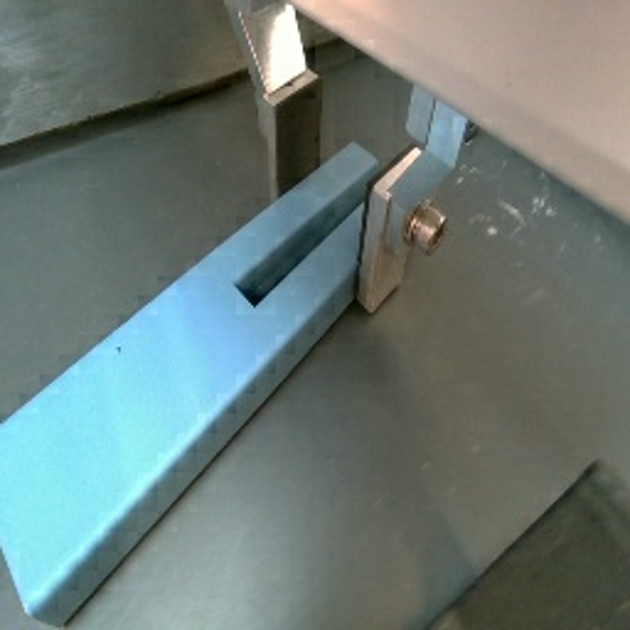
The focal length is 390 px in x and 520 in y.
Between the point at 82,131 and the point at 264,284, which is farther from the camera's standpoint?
the point at 82,131

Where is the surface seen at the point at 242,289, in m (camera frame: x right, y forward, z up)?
(-0.021, 0.124, 0.007)

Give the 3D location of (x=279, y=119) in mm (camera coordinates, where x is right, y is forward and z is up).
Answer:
(-9, 127, 49)

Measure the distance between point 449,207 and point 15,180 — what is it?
0.645 feet

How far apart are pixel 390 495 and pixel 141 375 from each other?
73 mm

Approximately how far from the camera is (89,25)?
18.4 cm

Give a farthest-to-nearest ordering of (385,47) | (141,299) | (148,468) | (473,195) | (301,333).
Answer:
(473,195) > (141,299) > (301,333) > (148,468) > (385,47)

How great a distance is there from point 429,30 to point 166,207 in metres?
0.13

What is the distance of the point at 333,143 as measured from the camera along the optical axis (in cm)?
19.1

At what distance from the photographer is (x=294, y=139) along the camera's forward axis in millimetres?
136

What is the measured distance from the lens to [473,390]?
4.89 inches

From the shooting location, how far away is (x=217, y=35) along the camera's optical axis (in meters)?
0.20

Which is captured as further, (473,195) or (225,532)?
(473,195)

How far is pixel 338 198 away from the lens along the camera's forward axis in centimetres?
14.6

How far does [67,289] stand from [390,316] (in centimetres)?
12.0

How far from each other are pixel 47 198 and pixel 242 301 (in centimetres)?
11.4

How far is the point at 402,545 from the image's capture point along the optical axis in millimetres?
101

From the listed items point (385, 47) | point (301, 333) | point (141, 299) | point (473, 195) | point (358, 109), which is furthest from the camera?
point (358, 109)

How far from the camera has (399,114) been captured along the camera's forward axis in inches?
8.08

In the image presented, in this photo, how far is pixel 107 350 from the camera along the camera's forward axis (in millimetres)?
107

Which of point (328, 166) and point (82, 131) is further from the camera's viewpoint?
point (82, 131)

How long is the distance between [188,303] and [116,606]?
62mm

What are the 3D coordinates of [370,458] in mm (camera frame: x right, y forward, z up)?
(18, 113, -31)
